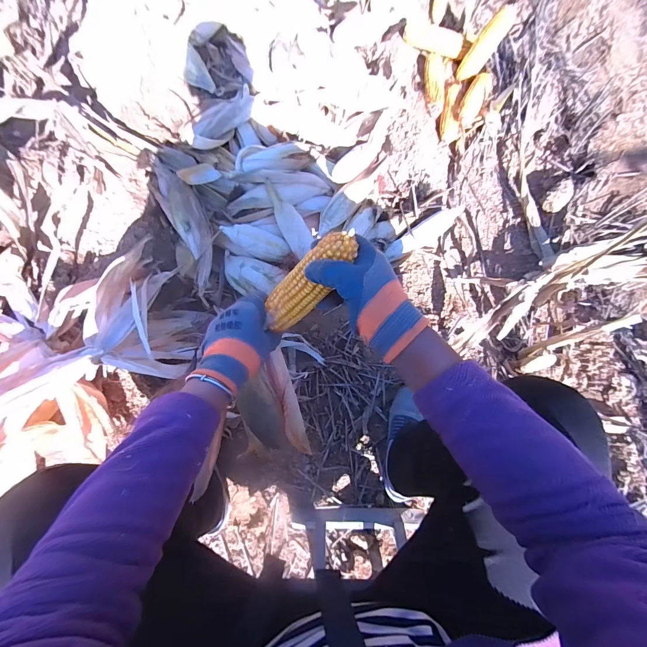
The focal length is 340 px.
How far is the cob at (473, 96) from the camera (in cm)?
85.8
